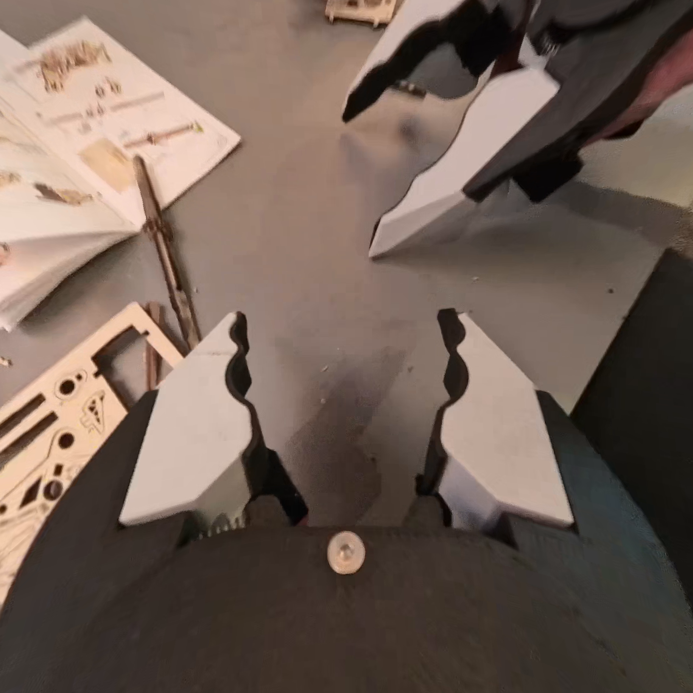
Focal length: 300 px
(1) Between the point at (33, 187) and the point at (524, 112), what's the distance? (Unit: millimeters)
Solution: 240 millimeters
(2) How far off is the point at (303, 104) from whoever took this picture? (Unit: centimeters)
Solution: 20.4 centimeters
